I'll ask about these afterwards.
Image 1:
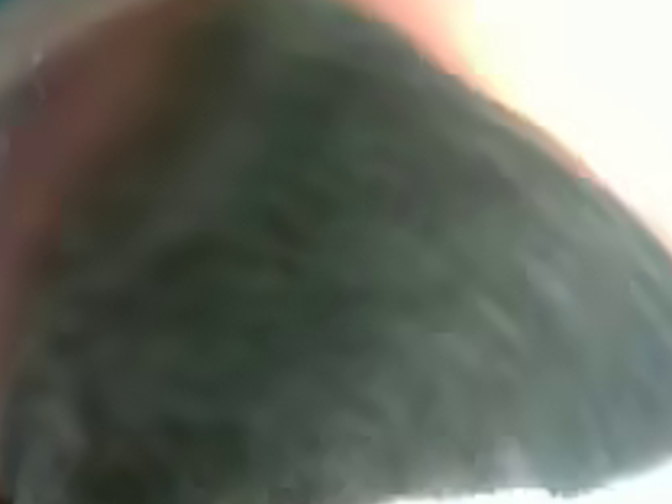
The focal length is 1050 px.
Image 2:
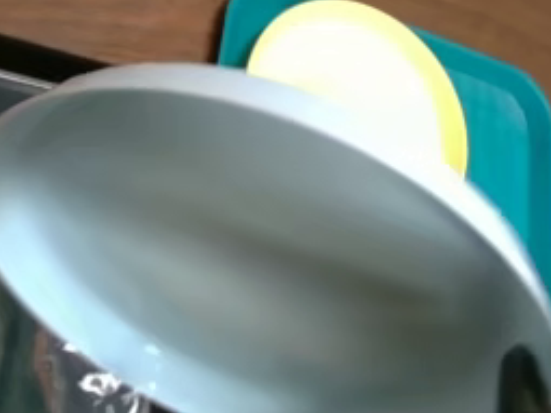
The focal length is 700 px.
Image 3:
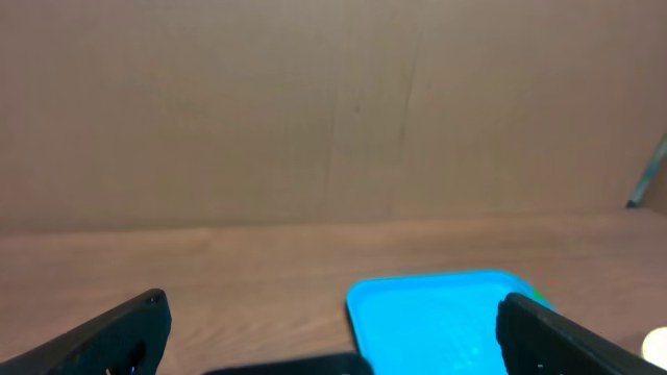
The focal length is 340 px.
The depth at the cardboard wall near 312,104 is 60.8 cm.
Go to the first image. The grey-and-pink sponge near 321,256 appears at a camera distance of 10.2 cm.
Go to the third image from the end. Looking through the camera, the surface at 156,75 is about 9.0 cm away.
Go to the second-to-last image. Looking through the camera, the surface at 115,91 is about 16.9 cm away.
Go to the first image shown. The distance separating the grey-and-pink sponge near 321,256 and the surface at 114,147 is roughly 2.3 cm.
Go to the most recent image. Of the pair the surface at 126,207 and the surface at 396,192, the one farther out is the surface at 396,192.
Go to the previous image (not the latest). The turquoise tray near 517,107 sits 62.7 cm from the camera.
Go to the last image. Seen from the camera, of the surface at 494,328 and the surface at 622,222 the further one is the surface at 622,222.
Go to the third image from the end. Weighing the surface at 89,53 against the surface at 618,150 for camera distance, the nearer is the surface at 89,53.
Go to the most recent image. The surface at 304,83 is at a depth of 59.0 cm.
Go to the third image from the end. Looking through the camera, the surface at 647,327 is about 12.3 cm away.
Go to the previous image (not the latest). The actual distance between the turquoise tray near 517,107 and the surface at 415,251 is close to 46.5 cm.
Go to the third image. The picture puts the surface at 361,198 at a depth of 71.1 cm.
